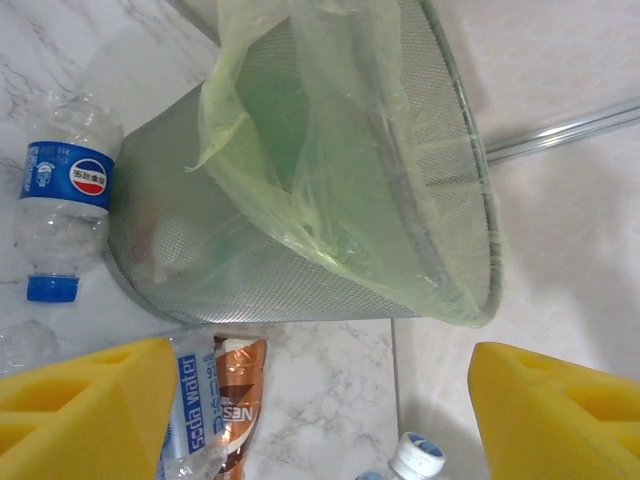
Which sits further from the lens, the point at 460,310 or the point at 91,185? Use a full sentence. As for the point at 91,185 and the point at 460,310, the farther away is the point at 91,185.
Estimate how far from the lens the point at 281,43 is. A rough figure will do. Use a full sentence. The z-distance from the camera to the point at 281,43 is 198 millimeters.
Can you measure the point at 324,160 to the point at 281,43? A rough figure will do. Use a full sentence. Measured in 3D, the distance from the point at 324,160 to the point at 281,43 is 72 millimeters.
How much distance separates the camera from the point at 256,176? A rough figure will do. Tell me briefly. The point at 256,176 sits 213 millimeters from the camera.
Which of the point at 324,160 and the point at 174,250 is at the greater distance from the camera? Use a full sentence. Ranking the point at 324,160 and the point at 174,250 by depth, the farther comes out as the point at 174,250.
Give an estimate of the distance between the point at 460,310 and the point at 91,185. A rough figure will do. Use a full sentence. The point at 460,310 and the point at 91,185 are 266 millimeters apart.
